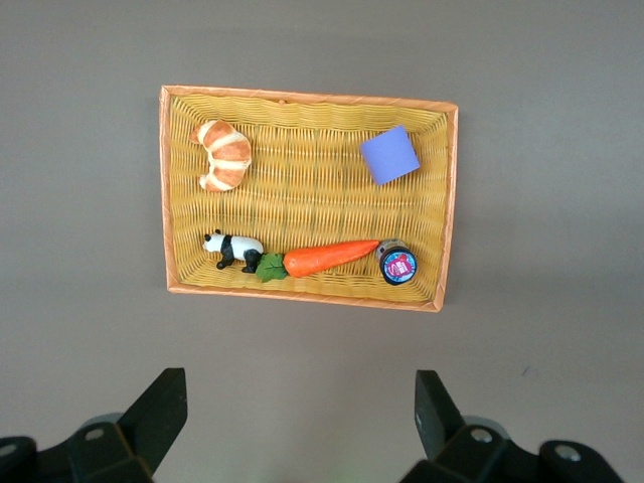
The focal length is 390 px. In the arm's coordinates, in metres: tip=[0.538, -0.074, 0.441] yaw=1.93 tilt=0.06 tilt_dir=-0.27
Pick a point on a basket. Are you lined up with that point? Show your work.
Basket: at (307, 191)
Where the gripper would land: (328, 249)
Error right in the image ≈ -0.030 m
Error up in the image ≈ 0.086 m
Image right, in the arm's axes = (cos(yaw), sin(yaw)) = (cos(1.93), sin(1.93)) = (-0.352, 0.936)
Image up, in the arm's axes = (-sin(yaw), cos(yaw)) = (-0.936, -0.352)
Move = error right × image right + error up × image up = -0.030 × (-0.352, 0.936) + 0.086 × (-0.936, -0.352) = (-0.070, -0.058) m
Target = tip + move = (0.538, -0.074) + (-0.070, -0.058) = (0.468, -0.132) m
Length of the move = √((-0.070)² + (-0.058)²) = 0.091 m
Lined up (within 0.02 m)? 0.091 ≥ 0.02, so no
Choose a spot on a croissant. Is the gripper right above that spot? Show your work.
Croissant: at (226, 146)
Where the gripper would land: (328, 249)
Error right in the image ≈ -0.135 m
Error up in the image ≈ 0.149 m
Image right, in the arm's axes = (cos(yaw), sin(yaw)) = (cos(1.93), sin(1.93)) = (-0.352, 0.936)
Image up, in the arm's axes = (-sin(yaw), cos(yaw)) = (-0.936, -0.352)
Move = error right × image right + error up × image up = -0.135 × (-0.352, 0.936) + 0.149 × (-0.936, -0.352) = (-0.092, -0.179) m
Target = tip + move = (0.538, -0.074) + (-0.092, -0.179) = (0.446, -0.253) m
Length of the move = √((-0.092)² + (-0.179)²) = 0.201 m
Lined up (within 0.02 m)? 0.201 ≥ 0.02, so no
